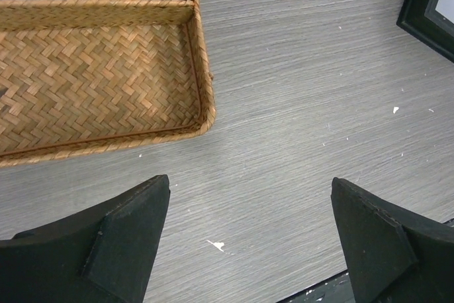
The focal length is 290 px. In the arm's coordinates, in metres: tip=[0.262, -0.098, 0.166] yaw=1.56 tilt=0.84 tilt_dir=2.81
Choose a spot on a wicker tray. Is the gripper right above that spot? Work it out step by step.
Wicker tray: pixel (93, 77)
Going straight down, the gripper lands at: (200, 150)
Gap right in the picture ≈ -0.095 m
Gap up in the picture ≈ 0.069 m
Picture right, in the arm's axes = (cos(yaw), sin(yaw)) = (cos(1.56), sin(1.56)) = (0.011, 1.000)
Picture up, in the arm's axes = (-sin(yaw), cos(yaw)) = (-1.000, 0.011)
Move = gap right · picture right + gap up · picture up = -0.095 · (0.011, 1.000) + 0.069 · (-1.000, 0.011) = (-0.070, -0.094) m
New position = tip + move = (0.262, -0.098) + (-0.070, -0.094) = (0.192, -0.192) m
Distance to move = √((-0.070)² + (-0.094)²) = 0.117 m
Lined up (within 0.02 m)? 0.117 ≥ 0.02, so no
